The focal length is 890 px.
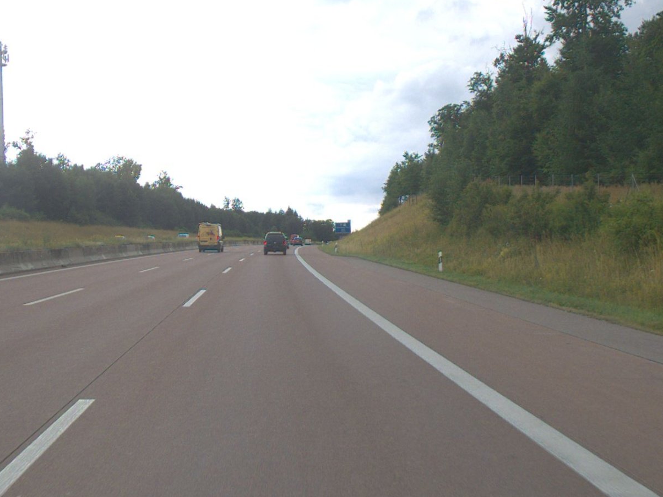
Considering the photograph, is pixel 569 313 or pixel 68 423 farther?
pixel 569 313

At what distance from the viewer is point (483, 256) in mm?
39842

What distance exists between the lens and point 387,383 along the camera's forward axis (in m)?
9.45

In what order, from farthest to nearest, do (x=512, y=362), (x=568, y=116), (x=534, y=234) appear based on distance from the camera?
(x=568, y=116)
(x=534, y=234)
(x=512, y=362)

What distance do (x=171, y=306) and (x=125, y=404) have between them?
10790 mm

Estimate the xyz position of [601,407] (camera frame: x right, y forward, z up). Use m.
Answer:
(2.46, 8.35, -1.39)

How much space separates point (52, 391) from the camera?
8554 mm

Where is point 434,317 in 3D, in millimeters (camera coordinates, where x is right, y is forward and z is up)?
(1972, 17292, -1262)

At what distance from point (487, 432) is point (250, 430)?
188 centimetres

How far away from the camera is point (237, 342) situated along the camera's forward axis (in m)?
12.7

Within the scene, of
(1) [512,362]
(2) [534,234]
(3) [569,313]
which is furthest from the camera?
(2) [534,234]

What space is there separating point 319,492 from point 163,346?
7204mm

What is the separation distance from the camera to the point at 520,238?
40557 mm

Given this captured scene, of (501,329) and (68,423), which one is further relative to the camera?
(501,329)

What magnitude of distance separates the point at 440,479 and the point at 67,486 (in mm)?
2340

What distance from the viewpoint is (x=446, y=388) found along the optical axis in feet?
30.1

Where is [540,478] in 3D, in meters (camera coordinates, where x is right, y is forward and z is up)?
(1.34, 5.85, -1.41)

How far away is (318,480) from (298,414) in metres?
1.94

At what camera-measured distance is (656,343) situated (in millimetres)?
13526

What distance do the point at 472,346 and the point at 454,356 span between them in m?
1.21

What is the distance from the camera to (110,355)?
1118cm

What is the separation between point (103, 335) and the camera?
1349 centimetres
